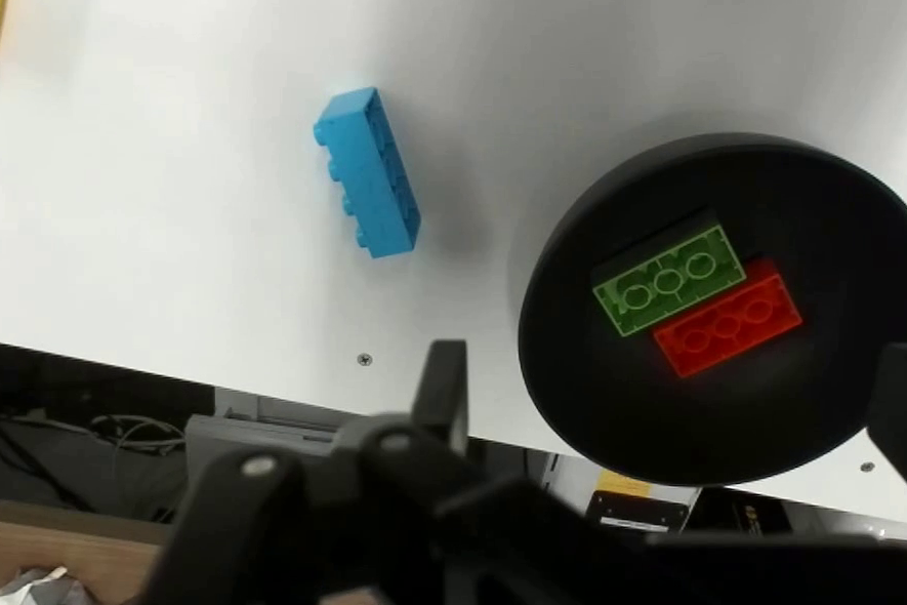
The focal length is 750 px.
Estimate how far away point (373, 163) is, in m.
0.304
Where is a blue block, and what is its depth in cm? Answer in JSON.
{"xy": [370, 173], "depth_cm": 30.6}
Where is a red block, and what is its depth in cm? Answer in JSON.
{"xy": [731, 326], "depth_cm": 36.1}
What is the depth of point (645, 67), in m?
0.314
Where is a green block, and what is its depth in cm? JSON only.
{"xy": [670, 280], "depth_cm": 34.6}
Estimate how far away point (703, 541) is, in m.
0.096
